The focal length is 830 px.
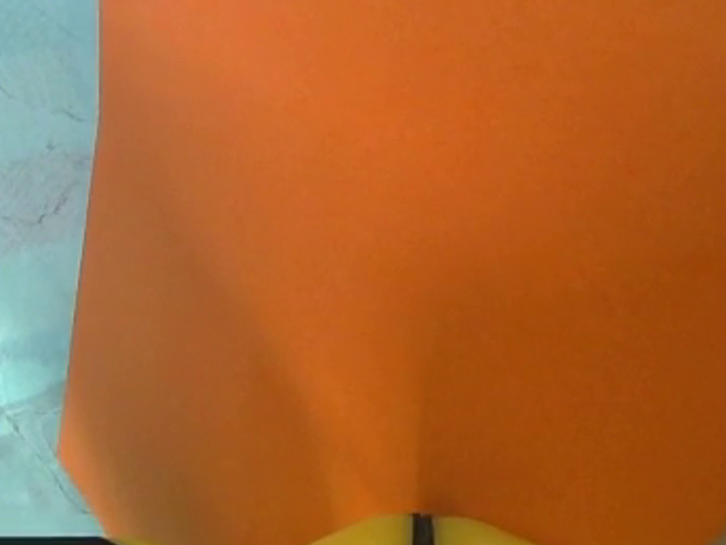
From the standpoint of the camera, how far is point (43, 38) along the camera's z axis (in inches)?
5.33

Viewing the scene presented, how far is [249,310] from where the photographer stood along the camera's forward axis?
0.362ft

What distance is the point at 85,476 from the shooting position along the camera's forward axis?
175 mm

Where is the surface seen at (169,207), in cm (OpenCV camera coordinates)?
(-2.7, -0.9, 11.9)

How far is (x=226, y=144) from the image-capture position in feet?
0.34

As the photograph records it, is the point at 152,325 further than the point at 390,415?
Yes

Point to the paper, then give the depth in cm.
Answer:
[592, 123], 6.5 cm

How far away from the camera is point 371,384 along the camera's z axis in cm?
9.5

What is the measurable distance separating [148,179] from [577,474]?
0.245 feet

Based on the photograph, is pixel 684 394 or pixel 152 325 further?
pixel 152 325

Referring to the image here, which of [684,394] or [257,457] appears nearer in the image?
[684,394]

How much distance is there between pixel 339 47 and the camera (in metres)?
0.08

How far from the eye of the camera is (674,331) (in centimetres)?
6.5

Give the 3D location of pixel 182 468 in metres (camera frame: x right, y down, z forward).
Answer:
(-0.030, 0.033, 0.141)

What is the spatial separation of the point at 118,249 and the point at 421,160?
0.07 m

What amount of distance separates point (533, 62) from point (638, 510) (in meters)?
0.04

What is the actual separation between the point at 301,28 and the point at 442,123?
0.02 m

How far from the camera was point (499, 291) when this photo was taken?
0.254 ft
